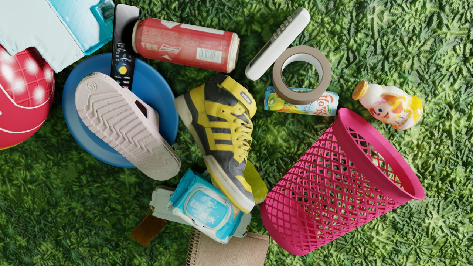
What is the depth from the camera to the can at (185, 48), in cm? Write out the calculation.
Opposite edges: (132, 34), (238, 53)
Actual size across the line of sight ~ 17.9 cm
Size in the image = sqrt((238 - 132)**2 + (53 - 34)**2) = 108 px
Focal length ~ 340 px
Depth = focal length * actual size / size in the image = 340 * 17.9 / 108 = 56.4 cm
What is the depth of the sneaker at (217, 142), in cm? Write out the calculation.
Opposite edges: (191, 88), (252, 209)
Actual size across the line of sight ~ 22.4 cm
Size in the image = sqrt((252 - 191)**2 + (209 - 88)**2) = 136 px
Depth = focal length * actual size / size in the image = 340 * 22.4 / 136 = 56.0 cm
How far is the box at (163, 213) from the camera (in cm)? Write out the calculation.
Opposite edges: (151, 198), (249, 224)
Actual size across the line of sight ~ 20.9 cm
Size in the image = sqrt((249 - 151)**2 + (224 - 198)**2) = 101 px
Depth = focal length * actual size / size in the image = 340 * 20.9 / 101 = 70.4 cm
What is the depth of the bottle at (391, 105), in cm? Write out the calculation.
Opposite edges: (354, 87), (419, 119)
Actual size across the line of sight ~ 12.1 cm
Size in the image = sqrt((419 - 354)**2 + (119 - 87)**2) = 72 px
Depth = focal length * actual size / size in the image = 340 * 12.1 / 72 = 57.1 cm
